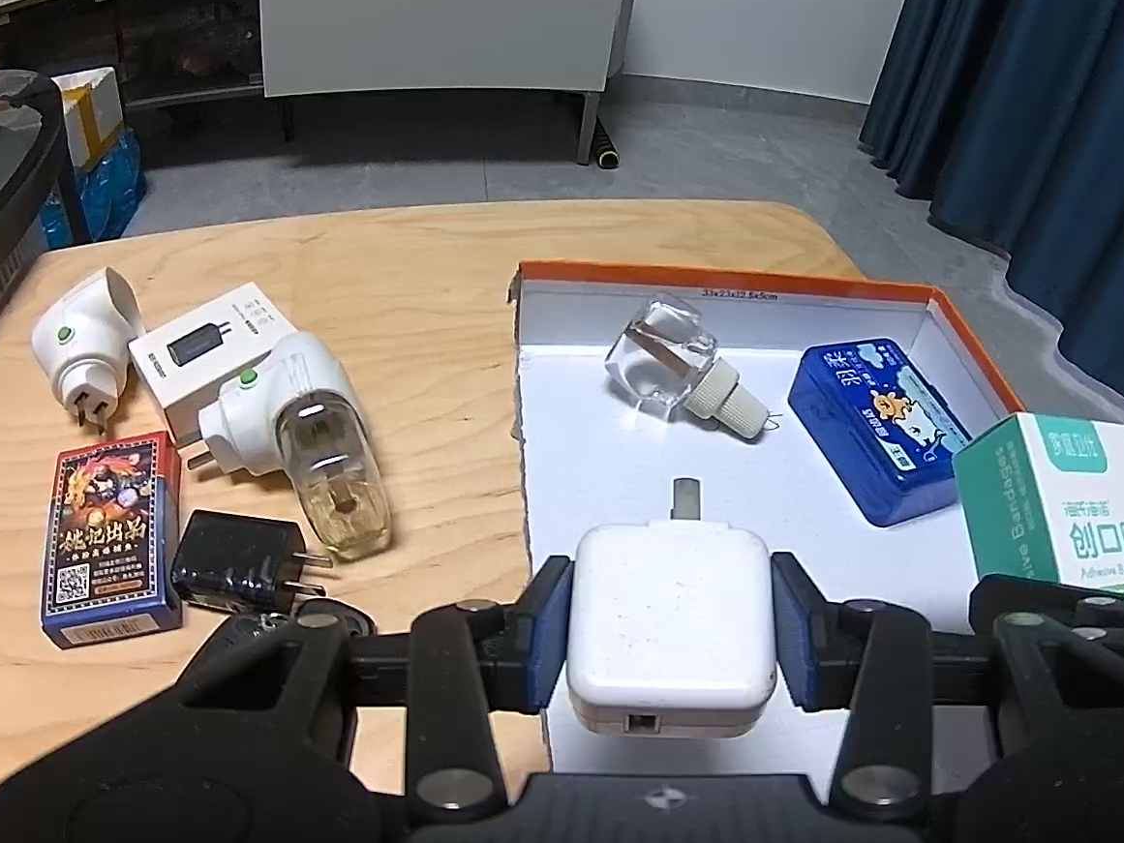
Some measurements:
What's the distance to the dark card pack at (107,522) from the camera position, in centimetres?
21.8 centimetres

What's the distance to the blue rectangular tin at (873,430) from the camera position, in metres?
0.311 metres

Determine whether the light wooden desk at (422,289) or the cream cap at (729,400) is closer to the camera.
The cream cap

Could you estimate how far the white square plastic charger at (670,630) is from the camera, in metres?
0.126 metres

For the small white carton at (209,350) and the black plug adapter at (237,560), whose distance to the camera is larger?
The small white carton

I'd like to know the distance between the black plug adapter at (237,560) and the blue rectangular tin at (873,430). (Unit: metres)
0.264 metres

